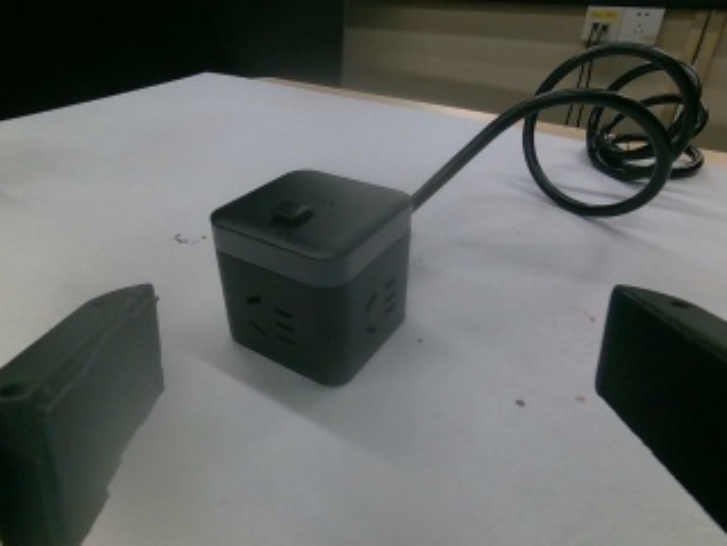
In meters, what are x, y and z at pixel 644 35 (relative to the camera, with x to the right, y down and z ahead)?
(0.678, -0.575, 1.233)

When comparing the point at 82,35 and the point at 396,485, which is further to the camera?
the point at 82,35

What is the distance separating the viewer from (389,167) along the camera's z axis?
365 millimetres

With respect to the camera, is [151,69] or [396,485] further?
[151,69]

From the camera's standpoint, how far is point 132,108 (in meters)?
0.512

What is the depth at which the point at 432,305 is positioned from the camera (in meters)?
0.226

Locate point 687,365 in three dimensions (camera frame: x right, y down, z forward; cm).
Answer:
(4.9, 1.4, 7.8)

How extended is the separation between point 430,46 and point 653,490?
159.5 cm

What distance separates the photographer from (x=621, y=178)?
0.341m

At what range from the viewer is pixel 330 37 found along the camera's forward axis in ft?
3.709

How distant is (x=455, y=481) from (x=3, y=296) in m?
0.224

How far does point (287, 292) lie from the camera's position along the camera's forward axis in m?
0.168

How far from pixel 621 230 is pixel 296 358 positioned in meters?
0.206

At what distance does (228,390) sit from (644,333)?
142 mm

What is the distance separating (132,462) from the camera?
0.508 ft

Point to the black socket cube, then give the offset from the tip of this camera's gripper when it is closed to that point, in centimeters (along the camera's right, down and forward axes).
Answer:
[314, 274], offset (-1.7, -0.8, 4.4)

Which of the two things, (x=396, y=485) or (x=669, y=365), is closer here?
(x=669, y=365)

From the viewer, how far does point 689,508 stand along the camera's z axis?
0.147 meters
